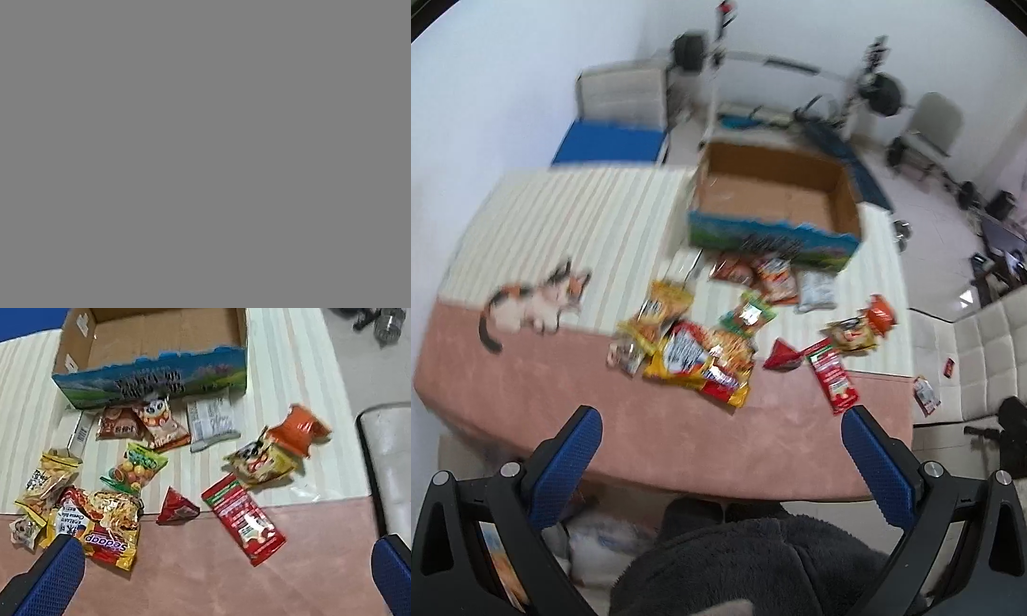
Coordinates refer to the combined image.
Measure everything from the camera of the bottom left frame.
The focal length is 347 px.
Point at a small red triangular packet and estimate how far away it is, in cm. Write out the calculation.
Pixel: (177, 505)
Edges: (162, 505), (196, 518)
Size in pixels = √((196 − 162)² + (518 − 505)²) = 36 px
Actual size ≈ 5.6 cm
Distance from the camera = focal length × actual size ÷ size in pixels = 347 × 5.6 ÷ 36 = 54.0 cm
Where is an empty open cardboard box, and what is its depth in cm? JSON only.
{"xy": [154, 337], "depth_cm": 70.5}
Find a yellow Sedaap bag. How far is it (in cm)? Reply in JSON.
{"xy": [101, 527], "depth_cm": 49.1}
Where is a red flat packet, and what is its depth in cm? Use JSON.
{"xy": [244, 525], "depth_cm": 50.8}
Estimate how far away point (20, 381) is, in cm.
70.3
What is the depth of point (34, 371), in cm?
71.4
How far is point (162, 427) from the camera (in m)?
0.58
